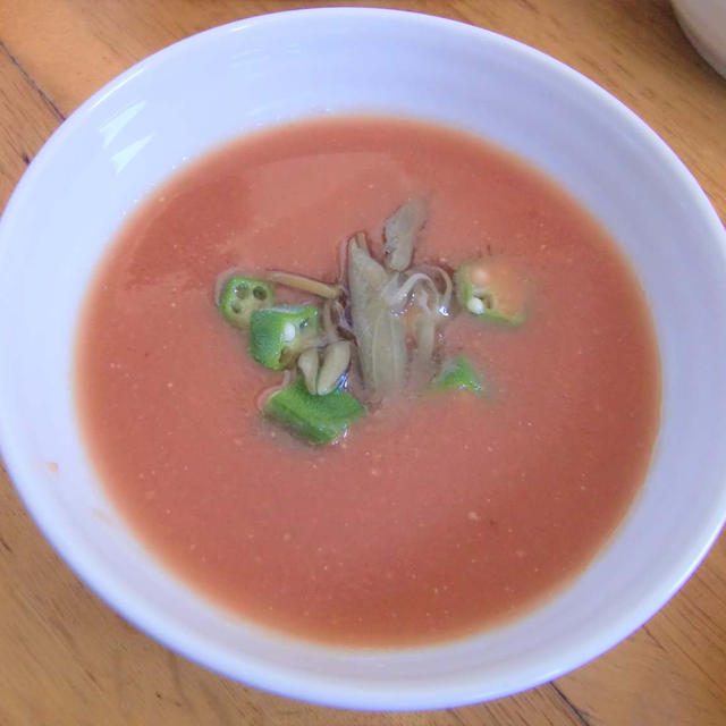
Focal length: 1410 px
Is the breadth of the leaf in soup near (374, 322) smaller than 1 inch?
yes
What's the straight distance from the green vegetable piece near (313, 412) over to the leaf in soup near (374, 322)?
Roughly 1 inch.
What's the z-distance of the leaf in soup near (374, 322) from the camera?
Looks like 12 inches.
